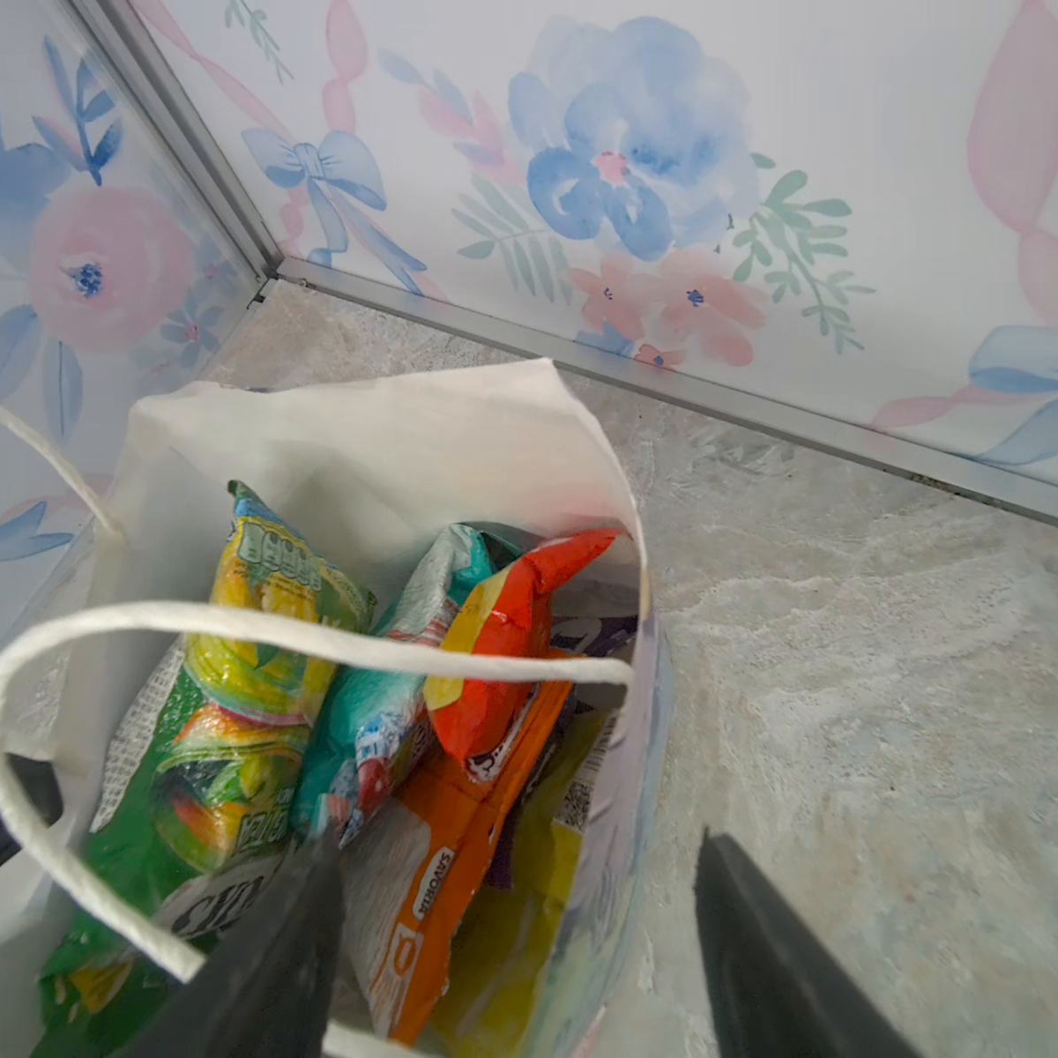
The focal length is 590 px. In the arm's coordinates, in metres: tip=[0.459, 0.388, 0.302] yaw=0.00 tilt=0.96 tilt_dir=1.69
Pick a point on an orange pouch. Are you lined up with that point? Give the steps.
Orange pouch: at (415, 865)
Going straight down, the gripper lands at: (594, 861)
Offset right in the picture ≈ -0.038 m
Offset up in the picture ≈ 0.001 m
Picture right, in the arm's axes = (cos(yaw), sin(yaw)) = (cos(0.00), sin(0.00)) = (1.000, 0.000)
Picture up, in the arm's axes = (-sin(yaw), cos(yaw)) = (0.000, 1.000)
Move = offset right × picture right + offset up × picture up = -0.038 × (1.000, 0.000) + 0.001 × (0.000, 1.000) = (-0.038, 0.001) m
New position = tip + move = (0.459, 0.388) + (-0.038, 0.001) = (0.421, 0.389) m
Distance to move = √((-0.038)² + 0.001²) = 0.038 m
Lined up (within 0.02 m)? 0.038 ≥ 0.02, so no
